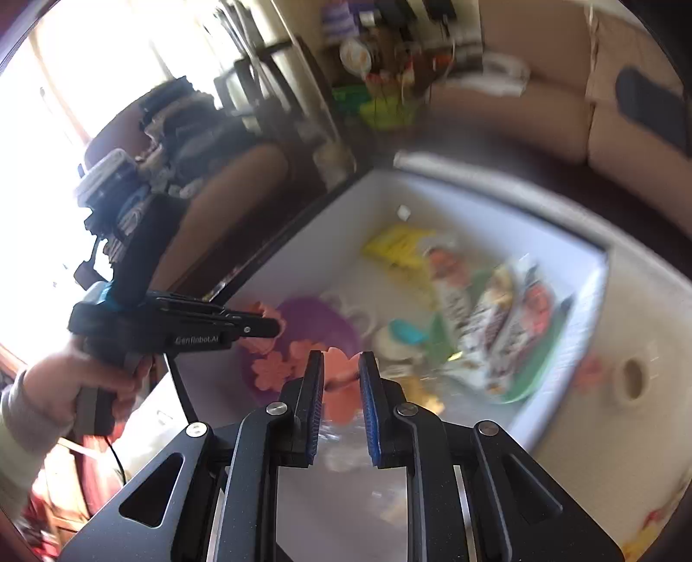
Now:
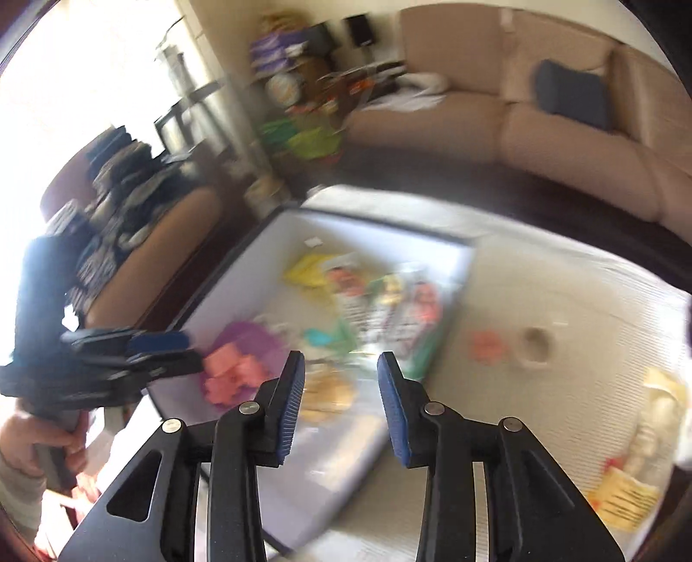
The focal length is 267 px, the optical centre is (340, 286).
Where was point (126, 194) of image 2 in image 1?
[180, 145]
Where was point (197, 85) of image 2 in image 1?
[264, 43]
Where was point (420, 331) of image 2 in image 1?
[526, 343]
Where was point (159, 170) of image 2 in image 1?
[220, 123]
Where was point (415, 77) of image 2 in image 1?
[498, 59]
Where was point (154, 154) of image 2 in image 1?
[217, 106]
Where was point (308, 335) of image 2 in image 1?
[391, 327]
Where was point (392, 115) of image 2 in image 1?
[476, 95]
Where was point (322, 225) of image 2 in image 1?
[420, 192]
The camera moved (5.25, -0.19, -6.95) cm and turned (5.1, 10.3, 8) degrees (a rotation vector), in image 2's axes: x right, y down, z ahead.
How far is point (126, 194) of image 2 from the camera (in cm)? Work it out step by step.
Same point in image 1: (180, 145)
Lens distortion: too large to triangulate
Estimated depth ~ 70.1 cm
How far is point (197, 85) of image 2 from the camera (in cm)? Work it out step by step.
Same point in image 1: (264, 43)
Lens distortion: too large to triangulate
Estimated depth ~ 84.1 cm
